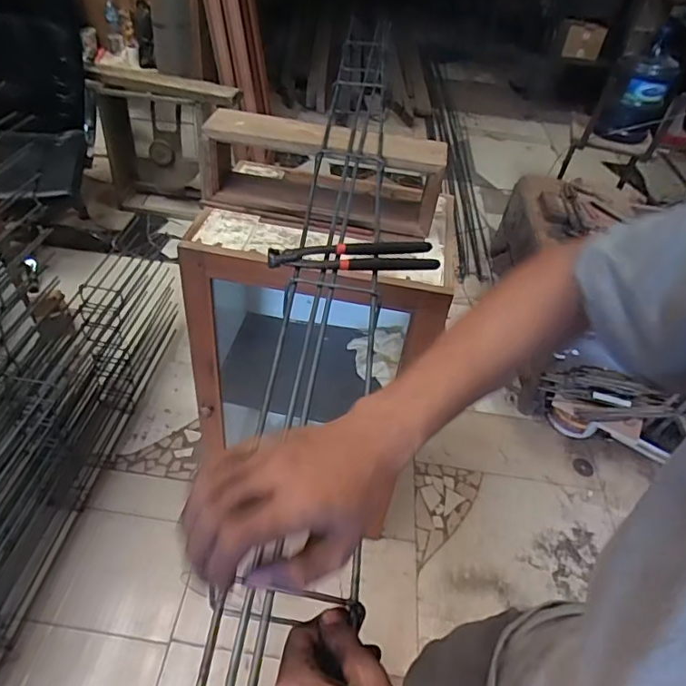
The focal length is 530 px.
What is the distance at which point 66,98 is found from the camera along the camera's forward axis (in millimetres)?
2252

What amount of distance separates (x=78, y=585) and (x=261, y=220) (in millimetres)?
1078

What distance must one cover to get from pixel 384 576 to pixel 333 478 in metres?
1.324

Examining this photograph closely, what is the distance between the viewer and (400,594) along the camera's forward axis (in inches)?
57.24

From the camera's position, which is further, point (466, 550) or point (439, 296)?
point (466, 550)

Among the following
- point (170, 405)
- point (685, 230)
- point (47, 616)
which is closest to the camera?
point (685, 230)

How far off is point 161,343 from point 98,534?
74.1 centimetres

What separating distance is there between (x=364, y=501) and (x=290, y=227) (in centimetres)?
78.3

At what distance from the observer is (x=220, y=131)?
96.1cm

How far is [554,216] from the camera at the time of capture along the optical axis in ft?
7.026

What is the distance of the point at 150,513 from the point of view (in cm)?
153.6

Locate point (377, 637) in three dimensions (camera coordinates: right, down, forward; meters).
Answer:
(0.086, 0.741, 1.363)

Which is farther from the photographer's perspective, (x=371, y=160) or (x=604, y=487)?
(x=604, y=487)

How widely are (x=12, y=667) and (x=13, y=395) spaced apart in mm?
636

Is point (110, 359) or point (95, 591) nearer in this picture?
point (95, 591)

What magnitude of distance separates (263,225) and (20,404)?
847 millimetres

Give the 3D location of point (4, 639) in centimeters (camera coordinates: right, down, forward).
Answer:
(-80.7, 70.5, 124.3)

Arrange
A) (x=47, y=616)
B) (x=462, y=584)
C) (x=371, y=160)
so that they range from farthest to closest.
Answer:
1. (x=462, y=584)
2. (x=47, y=616)
3. (x=371, y=160)

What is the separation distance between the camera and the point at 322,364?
137.0cm

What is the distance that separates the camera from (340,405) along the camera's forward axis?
1.347 meters

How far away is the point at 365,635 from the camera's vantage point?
4.433ft

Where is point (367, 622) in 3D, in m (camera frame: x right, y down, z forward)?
(0.059, 0.713, 1.378)

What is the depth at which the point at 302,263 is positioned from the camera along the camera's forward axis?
665 mm
